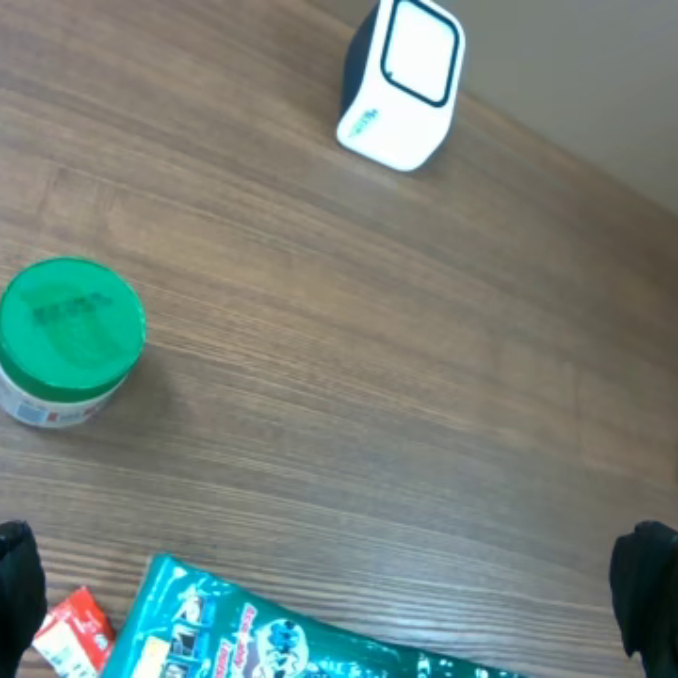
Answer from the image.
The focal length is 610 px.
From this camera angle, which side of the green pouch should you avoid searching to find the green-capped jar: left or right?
Right
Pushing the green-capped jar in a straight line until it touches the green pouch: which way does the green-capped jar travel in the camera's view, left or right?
Right
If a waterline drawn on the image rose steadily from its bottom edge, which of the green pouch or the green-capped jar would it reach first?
The green pouch
